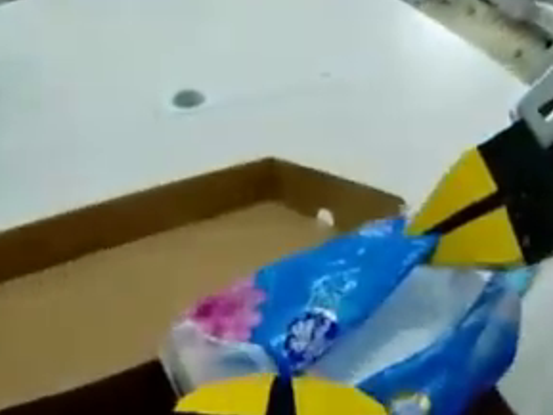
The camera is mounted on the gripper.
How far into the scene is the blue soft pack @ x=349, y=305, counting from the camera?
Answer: 5.3 inches
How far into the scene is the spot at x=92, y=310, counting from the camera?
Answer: 9.2 inches
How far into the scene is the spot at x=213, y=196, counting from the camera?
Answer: 13.8 inches
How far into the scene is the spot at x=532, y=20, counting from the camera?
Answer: 133.4 inches
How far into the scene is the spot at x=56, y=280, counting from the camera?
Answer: 10.7 inches
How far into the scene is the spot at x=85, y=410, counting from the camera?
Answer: 7.3 inches
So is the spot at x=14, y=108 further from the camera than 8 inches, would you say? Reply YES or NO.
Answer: YES
